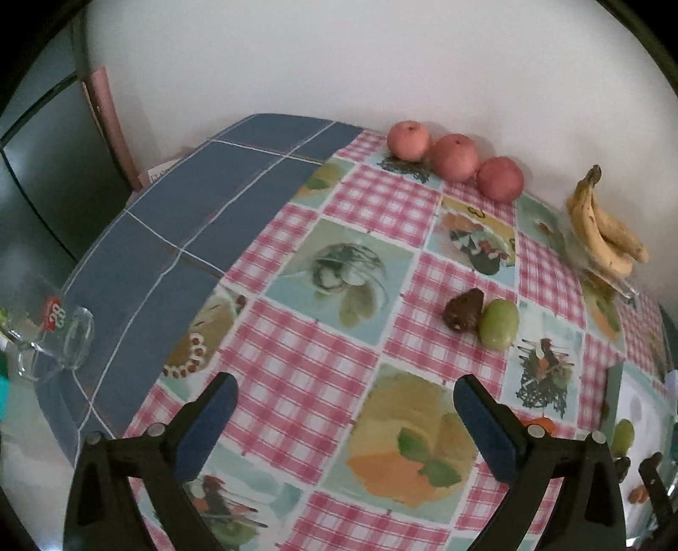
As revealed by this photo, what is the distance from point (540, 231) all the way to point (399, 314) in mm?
302

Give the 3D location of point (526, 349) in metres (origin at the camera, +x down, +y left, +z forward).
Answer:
(0.054, -0.195, 0.224)

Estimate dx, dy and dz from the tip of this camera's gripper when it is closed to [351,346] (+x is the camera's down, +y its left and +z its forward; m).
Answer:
(0.007, -0.007, 0.092)

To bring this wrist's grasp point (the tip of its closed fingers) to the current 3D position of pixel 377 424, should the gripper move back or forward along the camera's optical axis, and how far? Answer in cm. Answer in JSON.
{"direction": "forward", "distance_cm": 6.0}

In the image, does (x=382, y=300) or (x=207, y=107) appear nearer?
(x=382, y=300)

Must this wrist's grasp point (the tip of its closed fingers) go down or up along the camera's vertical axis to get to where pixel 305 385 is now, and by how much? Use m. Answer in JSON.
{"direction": "down", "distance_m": 0.037}

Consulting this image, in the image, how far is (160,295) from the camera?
237 mm

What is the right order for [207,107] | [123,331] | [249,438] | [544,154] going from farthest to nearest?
[207,107] → [544,154] → [123,331] → [249,438]

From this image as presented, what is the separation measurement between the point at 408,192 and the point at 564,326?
27.0 cm

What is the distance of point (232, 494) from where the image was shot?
0.151 m

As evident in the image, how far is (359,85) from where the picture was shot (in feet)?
1.204

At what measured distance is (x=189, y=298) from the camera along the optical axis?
0.237 m

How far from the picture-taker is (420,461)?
0.175 metres

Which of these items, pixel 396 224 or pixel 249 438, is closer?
pixel 249 438

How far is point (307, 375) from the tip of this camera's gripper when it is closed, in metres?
0.089

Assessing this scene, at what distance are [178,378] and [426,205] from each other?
0.344 m

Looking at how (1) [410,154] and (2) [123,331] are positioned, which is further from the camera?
(1) [410,154]

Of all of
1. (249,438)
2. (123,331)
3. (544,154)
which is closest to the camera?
(249,438)

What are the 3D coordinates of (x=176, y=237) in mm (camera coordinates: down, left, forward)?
(-78, 216, 279)

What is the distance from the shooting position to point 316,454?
177 millimetres

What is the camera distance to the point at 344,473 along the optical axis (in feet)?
0.557

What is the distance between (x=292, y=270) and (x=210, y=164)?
0.290 metres

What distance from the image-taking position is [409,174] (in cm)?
35.1

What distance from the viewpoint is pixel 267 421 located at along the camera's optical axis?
0.616ft

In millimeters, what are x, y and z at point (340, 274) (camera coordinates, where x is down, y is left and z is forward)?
(-23, 3, 259)

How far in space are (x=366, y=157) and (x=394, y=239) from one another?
0.178m

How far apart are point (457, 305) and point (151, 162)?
4.292 feet
